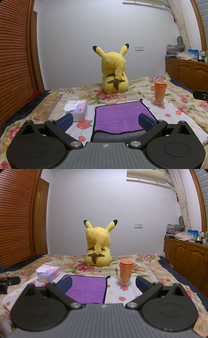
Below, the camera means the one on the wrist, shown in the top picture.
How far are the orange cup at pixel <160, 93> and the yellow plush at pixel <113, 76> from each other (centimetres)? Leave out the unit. 42.5
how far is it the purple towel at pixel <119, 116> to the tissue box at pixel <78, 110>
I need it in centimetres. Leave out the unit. 20.9
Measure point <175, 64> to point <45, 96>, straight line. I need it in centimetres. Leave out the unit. 208.6
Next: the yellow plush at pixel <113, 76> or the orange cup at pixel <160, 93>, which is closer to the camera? orange cup
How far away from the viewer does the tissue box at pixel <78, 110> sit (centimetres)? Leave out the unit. 48.3
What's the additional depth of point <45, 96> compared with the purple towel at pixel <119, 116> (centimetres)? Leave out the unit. 36.7
